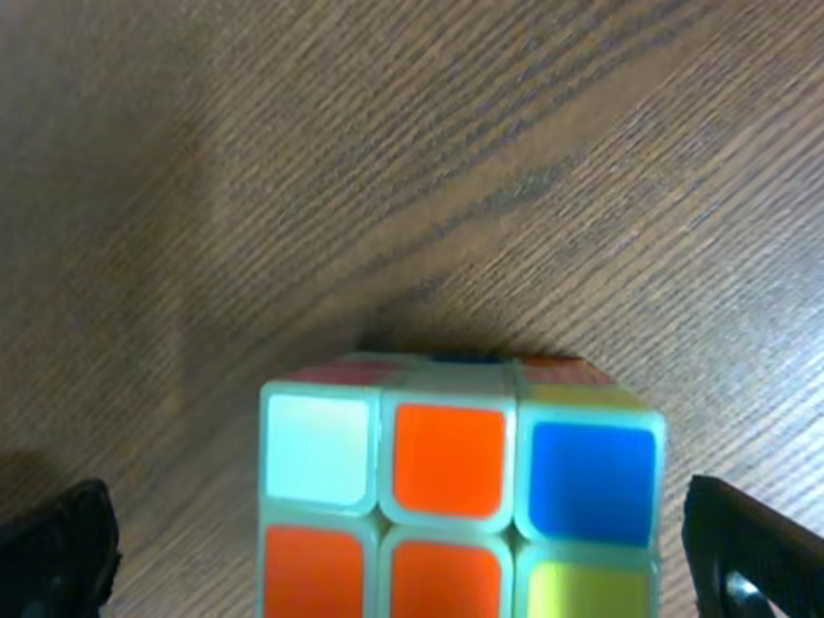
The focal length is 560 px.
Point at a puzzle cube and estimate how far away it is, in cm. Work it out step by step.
Position in the image: (445, 569)
Opposite edges: (380, 572), (512, 572)
Apparent size = 512 - 380 = 132 px
Actual size ≈ 1.8 cm
Depth = focal length * actual size / apparent size = 560 * 1.8 / 132 = 7.6 cm
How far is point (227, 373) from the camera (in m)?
0.144
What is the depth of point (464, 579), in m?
0.076
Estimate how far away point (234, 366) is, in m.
0.143
